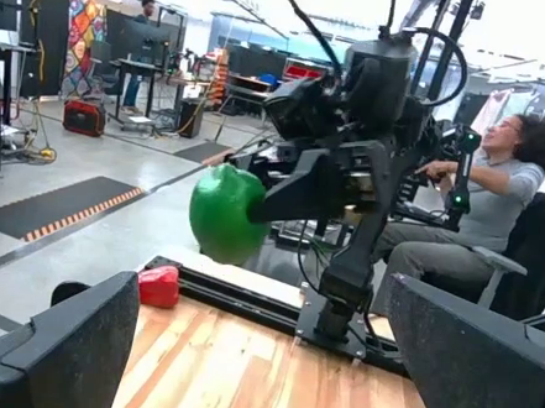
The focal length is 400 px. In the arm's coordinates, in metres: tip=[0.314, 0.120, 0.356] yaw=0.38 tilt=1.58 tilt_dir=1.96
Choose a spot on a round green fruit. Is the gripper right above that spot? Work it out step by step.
Round green fruit: pixel (228, 189)
Where the gripper would land: below the image
Offset right in the image ~ -0.011 m
Offset up in the image ~ 0.212 m
Image right, in the arm's axes = (cos(yaw), sin(yaw)) = (cos(0.38), sin(0.38)) = (0.929, 0.371)
Image up, in the arm's axes = (-sin(yaw), cos(yaw)) = (-0.371, 0.929)
Move = offset right * image right + offset up * image up = -0.011 * (0.929, 0.371) + 0.212 * (-0.371, 0.929) = (-0.089, 0.193) m
Target = tip + move = (0.314, 0.120) + (-0.089, 0.193) = (0.225, 0.313) m
Length of the move = sqrt((-0.089)**2 + 0.193**2) = 0.213 m
Lined up (within 0.02 m)? 0.213 >= 0.02, so no
